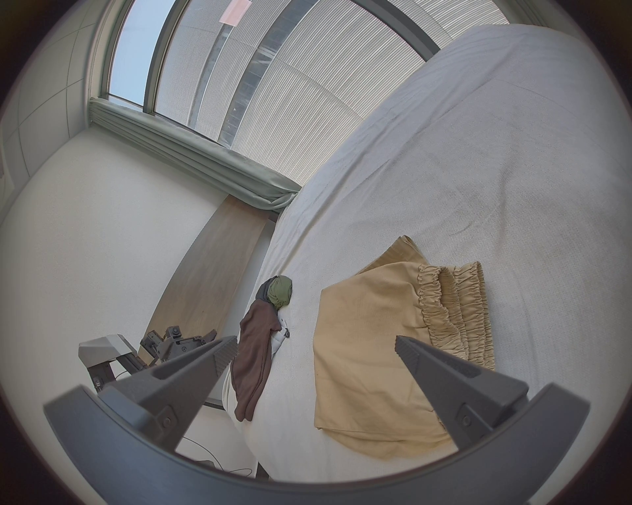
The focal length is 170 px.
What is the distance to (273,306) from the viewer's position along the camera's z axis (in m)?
0.573

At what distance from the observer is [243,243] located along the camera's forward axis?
3.866ft

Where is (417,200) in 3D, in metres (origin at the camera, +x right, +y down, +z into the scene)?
(0.176, -0.091, 0.262)

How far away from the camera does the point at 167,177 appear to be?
1056 mm

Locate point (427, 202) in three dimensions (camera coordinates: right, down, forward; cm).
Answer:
(18.1, -8.2, 24.1)

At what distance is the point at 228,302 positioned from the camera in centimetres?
93.3

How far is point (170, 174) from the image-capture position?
108.0cm

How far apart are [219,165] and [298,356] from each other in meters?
1.358

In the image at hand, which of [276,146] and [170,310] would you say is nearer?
[170,310]

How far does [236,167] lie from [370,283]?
1299 mm

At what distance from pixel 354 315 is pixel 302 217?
2.181 ft

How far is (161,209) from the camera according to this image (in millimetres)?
949

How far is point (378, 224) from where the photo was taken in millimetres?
328

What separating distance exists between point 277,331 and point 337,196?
1.560 ft

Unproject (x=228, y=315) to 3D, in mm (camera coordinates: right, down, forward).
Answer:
(-513, 368, 903)

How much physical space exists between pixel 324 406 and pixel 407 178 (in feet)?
1.382

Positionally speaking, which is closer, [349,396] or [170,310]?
[349,396]

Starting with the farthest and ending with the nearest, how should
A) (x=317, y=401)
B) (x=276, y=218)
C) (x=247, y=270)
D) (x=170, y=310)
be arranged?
(x=276, y=218) > (x=247, y=270) > (x=170, y=310) > (x=317, y=401)

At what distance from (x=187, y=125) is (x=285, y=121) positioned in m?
0.853

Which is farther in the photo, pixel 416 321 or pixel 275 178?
pixel 275 178

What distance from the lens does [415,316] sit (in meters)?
0.159

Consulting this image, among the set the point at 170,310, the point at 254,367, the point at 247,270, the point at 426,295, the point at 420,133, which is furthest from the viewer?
the point at 247,270

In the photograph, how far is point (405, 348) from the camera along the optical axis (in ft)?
0.255
